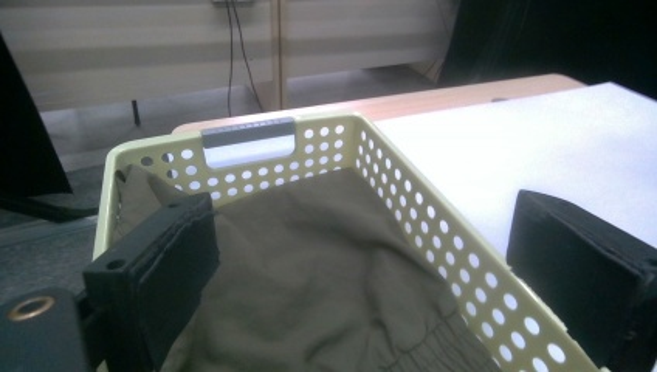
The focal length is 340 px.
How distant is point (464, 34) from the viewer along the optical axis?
1.51 m

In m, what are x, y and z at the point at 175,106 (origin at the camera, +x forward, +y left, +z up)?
(1.649, 0.753, 0.394)

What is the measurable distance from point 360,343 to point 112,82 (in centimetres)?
136.5

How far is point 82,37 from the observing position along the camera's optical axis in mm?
1094

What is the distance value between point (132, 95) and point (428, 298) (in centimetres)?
138.4

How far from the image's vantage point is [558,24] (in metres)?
1.26

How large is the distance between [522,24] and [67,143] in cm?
193.2

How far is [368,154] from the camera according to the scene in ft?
1.01

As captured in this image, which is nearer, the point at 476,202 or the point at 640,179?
the point at 476,202

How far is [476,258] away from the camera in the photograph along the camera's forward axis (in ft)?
0.67

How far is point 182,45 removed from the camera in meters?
1.23

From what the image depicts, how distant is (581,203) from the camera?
36.7cm

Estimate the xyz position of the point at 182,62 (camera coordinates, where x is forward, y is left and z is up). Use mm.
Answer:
(1266, 556, 467)

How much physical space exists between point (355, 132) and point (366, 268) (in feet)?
0.43

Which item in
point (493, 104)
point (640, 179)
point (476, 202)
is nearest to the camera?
point (476, 202)

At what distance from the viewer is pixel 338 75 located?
82.58 inches

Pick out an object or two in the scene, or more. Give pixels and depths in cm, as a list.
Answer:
- cloth (326, 272): 25.2 cm

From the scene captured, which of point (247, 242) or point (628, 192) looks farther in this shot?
point (628, 192)
